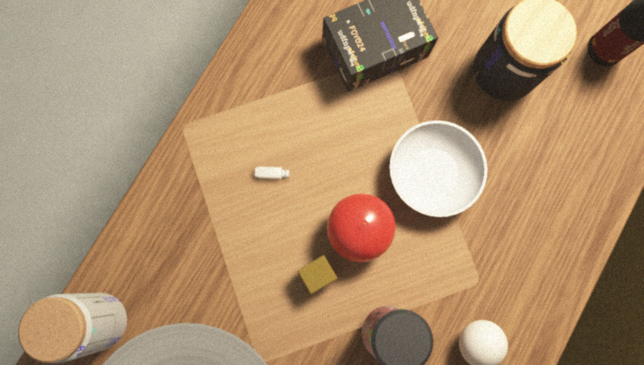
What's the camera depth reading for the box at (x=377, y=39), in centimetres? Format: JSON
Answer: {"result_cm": 75.5}
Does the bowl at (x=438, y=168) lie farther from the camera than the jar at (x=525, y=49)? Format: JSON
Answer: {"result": true}
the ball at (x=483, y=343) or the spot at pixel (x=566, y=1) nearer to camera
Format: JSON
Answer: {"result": "ball at (x=483, y=343)"}
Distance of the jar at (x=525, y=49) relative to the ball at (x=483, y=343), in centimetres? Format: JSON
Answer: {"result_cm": 33.9}
